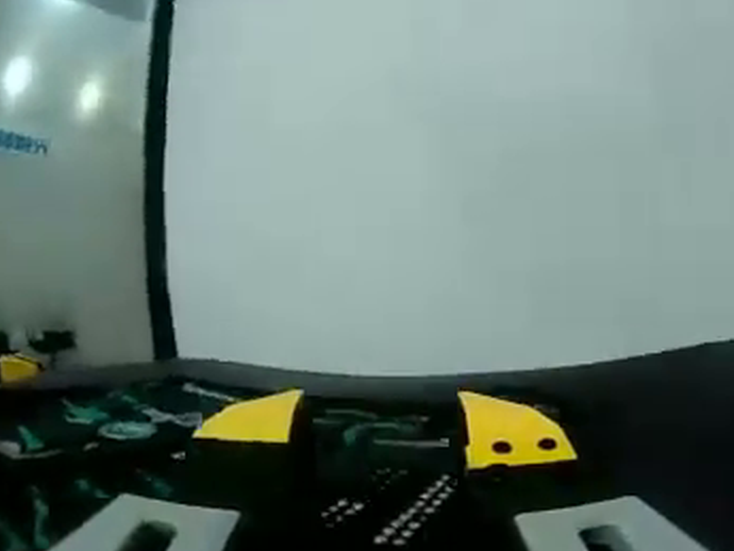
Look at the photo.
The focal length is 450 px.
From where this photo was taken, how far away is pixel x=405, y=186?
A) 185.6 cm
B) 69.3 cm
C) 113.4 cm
B
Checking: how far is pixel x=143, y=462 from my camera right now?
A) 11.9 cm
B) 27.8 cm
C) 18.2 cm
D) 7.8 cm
B
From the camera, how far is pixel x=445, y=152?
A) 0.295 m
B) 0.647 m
B
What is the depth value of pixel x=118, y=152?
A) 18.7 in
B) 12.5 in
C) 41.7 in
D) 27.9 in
C
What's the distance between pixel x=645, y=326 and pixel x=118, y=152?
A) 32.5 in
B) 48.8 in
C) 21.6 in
B
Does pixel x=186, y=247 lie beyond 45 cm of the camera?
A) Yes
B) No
A
